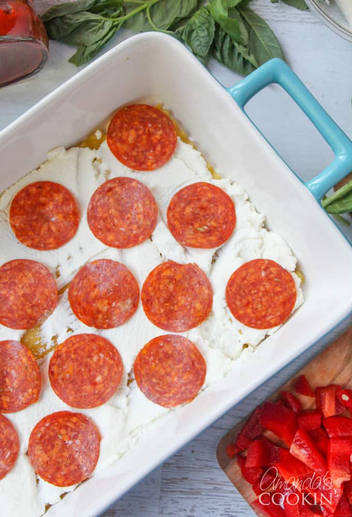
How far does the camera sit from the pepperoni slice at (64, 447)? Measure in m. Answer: 0.437
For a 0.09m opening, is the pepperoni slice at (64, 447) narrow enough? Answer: yes
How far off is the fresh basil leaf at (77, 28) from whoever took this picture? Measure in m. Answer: 0.459
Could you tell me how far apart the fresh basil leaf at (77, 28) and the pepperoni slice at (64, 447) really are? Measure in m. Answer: 0.228
